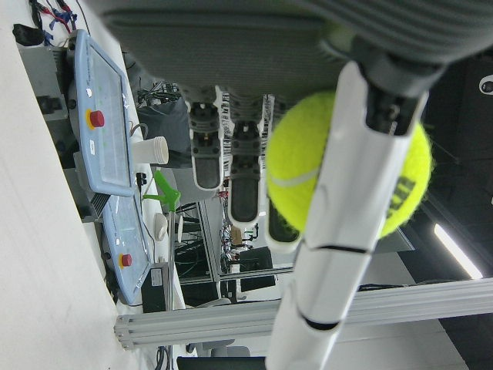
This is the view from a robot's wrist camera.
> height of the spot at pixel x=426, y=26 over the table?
About 33.2 cm.
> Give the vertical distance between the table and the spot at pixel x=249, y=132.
About 29.8 cm.
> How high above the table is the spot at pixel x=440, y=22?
About 33.4 cm.
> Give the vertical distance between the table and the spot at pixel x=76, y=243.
About 0.0 cm.
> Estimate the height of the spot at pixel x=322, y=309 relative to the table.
About 31.5 cm.
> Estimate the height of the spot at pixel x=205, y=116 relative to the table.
About 27.7 cm.
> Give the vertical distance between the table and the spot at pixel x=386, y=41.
About 32.6 cm.
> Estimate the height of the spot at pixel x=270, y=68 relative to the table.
About 30.7 cm.
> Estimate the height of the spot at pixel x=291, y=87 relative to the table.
About 31.3 cm.
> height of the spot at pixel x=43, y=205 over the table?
About 0.0 cm.
